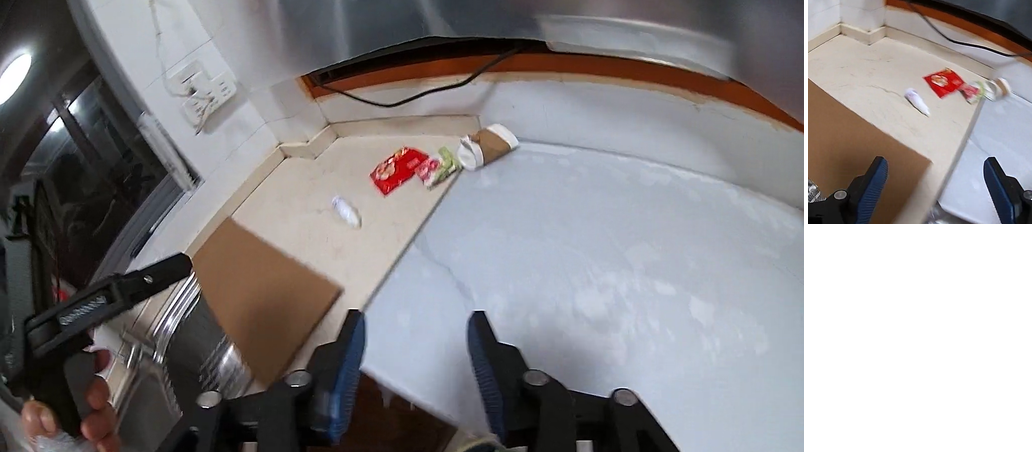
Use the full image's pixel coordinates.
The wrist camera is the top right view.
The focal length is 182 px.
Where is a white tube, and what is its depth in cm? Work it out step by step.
Location: (916, 101)
Edge pixels: (906, 90), (930, 115)
Size in the image = sqrt((930 - 906)^2 + (115 - 90)^2) = 35 px
Actual size: about 7.9 cm
Distance from the camera = focal length * actual size / size in the image = 182 * 7.9 / 35 = 41.1 cm
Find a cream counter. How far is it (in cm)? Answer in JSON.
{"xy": [871, 67], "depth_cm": 46.6}
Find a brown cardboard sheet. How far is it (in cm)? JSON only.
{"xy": [839, 128], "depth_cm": 32.1}
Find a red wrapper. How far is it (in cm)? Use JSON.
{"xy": [943, 81], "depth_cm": 46.5}
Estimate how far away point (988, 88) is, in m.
0.477
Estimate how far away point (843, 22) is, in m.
0.537
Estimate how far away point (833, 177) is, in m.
0.260
